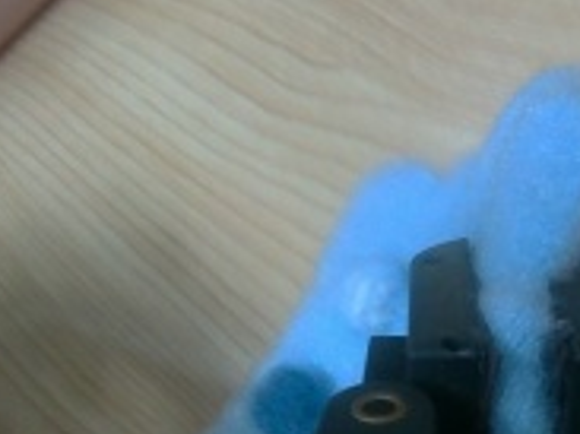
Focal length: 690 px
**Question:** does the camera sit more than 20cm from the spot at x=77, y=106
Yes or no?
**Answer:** yes

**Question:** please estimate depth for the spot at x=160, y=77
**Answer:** Close to 23.9cm.

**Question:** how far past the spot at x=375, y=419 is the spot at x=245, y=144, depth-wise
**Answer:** 13.6cm.

